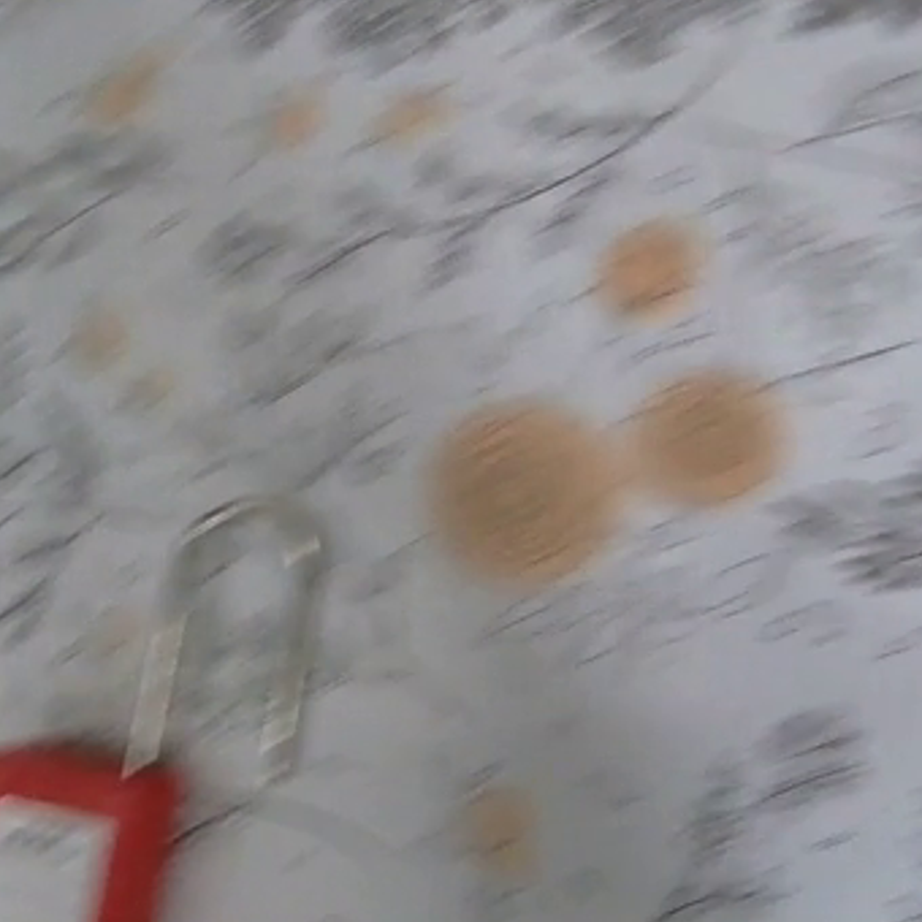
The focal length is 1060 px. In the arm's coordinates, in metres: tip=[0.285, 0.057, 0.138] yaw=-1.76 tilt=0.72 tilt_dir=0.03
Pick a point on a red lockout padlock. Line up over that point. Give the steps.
Red lockout padlock: at (63, 898)
Where the gripper would land: (623, 684)
Gap right in the picture ≈ -0.110 m
Gap up in the picture ≈ -0.039 m
Picture right, in the arm's axes = (cos(yaw), sin(yaw)) = (cos(-1.76), sin(-1.76)) = (-0.188, -0.982)
Picture up, in the arm's axes = (-sin(yaw), cos(yaw)) = (0.982, -0.188)
Move = gap right × picture right + gap up × picture up = -0.110 × (-0.188, -0.982) + (-0.039) × (0.982, -0.188) = (-0.018, 0.115) m
Target = tip + move = (0.285, 0.057) + (-0.018, 0.115) = (0.267, 0.172) m
Length of the move = √((-0.018)² + 0.115²) = 0.116 m
Lined up before moving (within 0.02 m)? 0.116 ≥ 0.02, so no
